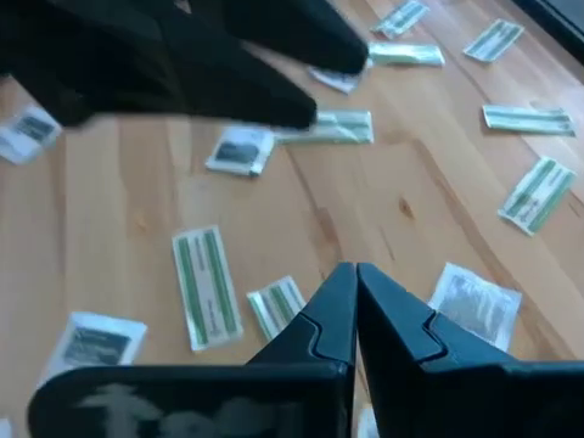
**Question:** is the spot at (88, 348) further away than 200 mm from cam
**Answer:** Yes.

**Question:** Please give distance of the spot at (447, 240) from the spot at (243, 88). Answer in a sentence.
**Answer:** Between the spot at (447, 240) and the spot at (243, 88), the distance is 24.5 cm.

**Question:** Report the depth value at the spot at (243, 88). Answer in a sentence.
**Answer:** The distance between the lens and the spot at (243, 88) is 9.7 cm.

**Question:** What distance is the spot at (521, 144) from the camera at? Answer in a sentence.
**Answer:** From where the picture was taken, the spot at (521, 144) is about 34.9 cm away.

